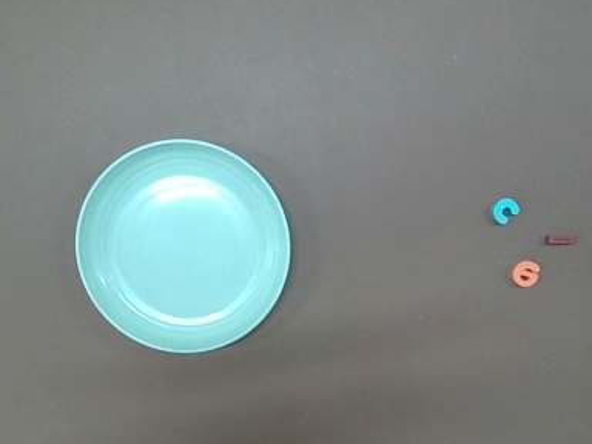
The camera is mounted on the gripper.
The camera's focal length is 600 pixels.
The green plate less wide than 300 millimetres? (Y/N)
Y
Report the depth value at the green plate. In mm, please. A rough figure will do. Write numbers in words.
five hundred sixty-seven millimetres
